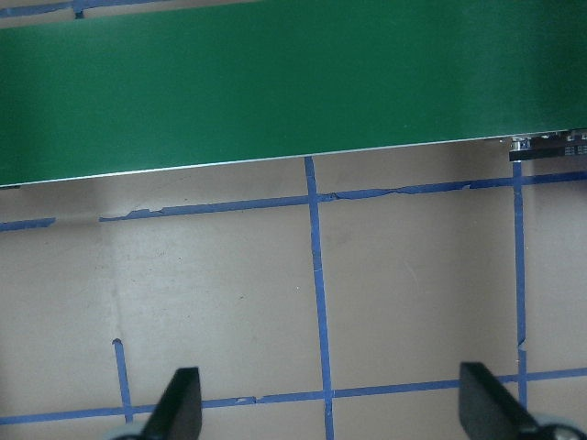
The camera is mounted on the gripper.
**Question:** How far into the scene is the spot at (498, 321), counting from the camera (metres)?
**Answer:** About 0.509 metres

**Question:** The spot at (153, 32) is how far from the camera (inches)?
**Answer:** About 15.9 inches

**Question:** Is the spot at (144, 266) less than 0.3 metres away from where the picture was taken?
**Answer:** Nope

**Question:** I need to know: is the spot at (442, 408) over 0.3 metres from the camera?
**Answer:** Yep

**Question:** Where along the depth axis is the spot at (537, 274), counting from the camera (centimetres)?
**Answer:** About 50.2 centimetres

